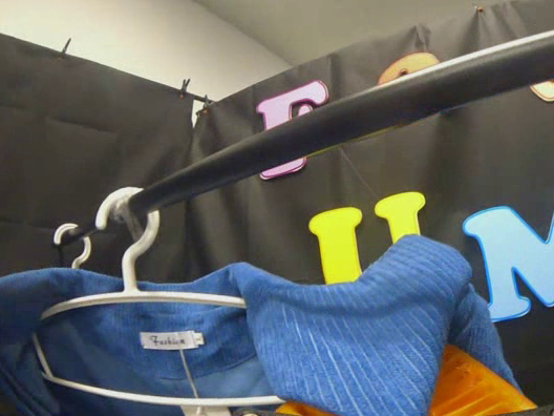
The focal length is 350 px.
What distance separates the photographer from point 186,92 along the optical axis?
142.7cm

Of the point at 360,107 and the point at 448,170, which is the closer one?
the point at 360,107

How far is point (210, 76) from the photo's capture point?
7.416 feet

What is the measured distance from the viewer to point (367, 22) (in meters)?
2.212

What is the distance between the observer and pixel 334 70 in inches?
40.41

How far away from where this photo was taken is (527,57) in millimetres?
70

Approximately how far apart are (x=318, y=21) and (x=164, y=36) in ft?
3.985

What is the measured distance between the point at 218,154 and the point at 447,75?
11.2 centimetres

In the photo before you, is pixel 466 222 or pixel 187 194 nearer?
pixel 187 194

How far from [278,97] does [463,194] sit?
2.434 feet

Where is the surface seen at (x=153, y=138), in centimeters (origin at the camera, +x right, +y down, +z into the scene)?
(-50.2, -28.0, 123.4)

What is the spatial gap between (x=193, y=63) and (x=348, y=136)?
2.418 metres

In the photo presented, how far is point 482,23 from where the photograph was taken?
2.393ft

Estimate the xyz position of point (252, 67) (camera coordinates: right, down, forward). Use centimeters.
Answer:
(-27.4, -124.2, 251.6)

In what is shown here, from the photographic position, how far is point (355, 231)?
842mm

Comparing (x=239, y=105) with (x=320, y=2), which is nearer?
(x=239, y=105)

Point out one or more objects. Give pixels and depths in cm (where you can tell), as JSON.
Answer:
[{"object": "white hanger", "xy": [132, 296]}, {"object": "black rail", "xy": [465, 79], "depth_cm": 8.5}, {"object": "blue garment", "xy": [360, 341]}]

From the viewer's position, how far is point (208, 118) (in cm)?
133.3
